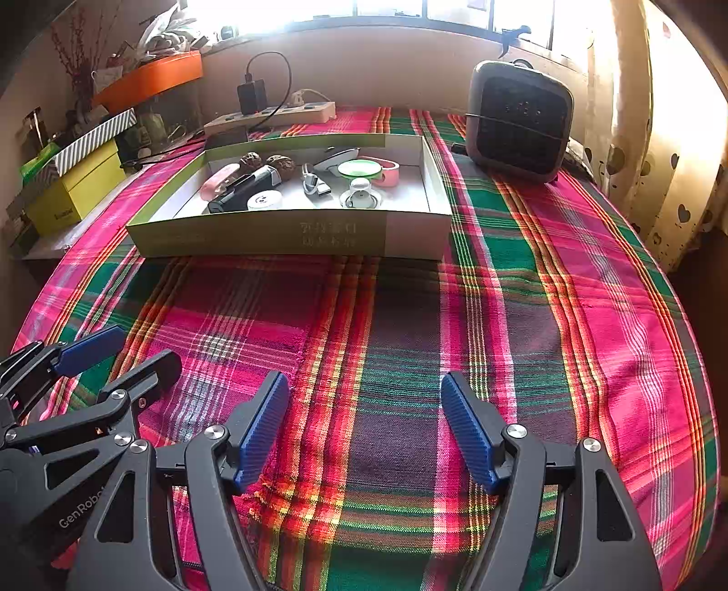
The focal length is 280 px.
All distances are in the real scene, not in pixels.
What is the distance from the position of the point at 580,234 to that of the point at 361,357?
0.236 m

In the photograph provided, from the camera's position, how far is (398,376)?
0.414 ft

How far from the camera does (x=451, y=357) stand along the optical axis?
132mm

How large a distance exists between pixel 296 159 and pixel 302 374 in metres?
0.230

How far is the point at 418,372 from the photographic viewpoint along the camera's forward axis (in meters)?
0.127

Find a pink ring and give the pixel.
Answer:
[389, 171]

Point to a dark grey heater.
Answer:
[519, 123]

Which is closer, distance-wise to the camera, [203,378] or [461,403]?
[461,403]

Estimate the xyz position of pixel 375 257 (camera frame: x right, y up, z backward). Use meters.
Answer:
(0.008, 0.030, -0.173)

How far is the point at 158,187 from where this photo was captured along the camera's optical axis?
0.918 ft

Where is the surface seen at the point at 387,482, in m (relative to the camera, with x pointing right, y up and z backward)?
(0.010, -0.071, -0.096)

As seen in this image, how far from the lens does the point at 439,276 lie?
16.4cm

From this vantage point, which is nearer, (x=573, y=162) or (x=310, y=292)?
(x=310, y=292)

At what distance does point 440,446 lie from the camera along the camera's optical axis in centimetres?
10.5

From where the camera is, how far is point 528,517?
0.040 m

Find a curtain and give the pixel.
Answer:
[660, 137]

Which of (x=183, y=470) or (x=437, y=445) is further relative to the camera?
(x=437, y=445)

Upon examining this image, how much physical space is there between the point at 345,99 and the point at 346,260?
1.669 feet

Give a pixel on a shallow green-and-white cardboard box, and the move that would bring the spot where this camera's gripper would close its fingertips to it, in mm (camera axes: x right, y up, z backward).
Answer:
(291, 234), offset (-44, 79, -34)

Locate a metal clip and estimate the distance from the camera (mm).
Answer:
(314, 183), 212 mm

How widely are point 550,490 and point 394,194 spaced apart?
23.2cm

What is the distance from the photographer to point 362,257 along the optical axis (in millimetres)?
173
